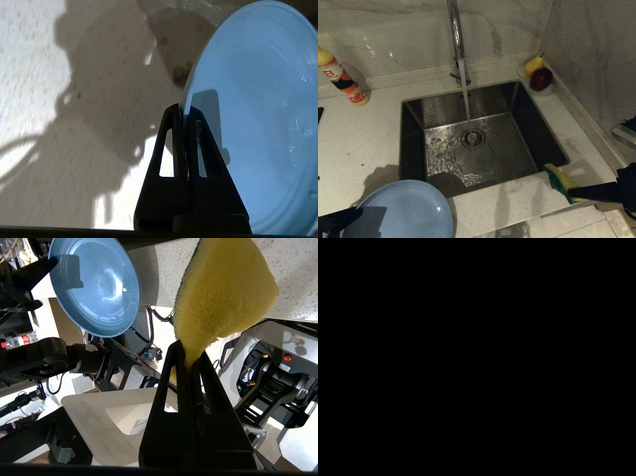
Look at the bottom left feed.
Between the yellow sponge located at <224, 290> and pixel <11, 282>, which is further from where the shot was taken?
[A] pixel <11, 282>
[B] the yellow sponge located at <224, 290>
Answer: A
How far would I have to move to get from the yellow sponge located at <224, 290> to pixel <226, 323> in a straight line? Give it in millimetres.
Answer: 16 millimetres
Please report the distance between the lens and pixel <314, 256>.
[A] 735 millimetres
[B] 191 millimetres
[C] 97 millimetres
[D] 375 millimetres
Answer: B
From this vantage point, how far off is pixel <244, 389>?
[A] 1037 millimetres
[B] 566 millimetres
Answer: A
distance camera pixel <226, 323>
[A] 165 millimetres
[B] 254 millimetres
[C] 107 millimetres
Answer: C
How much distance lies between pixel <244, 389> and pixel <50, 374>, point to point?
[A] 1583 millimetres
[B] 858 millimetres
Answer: B
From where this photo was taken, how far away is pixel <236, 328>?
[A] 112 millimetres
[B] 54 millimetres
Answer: A
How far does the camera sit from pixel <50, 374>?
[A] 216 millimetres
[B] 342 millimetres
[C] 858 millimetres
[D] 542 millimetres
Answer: D
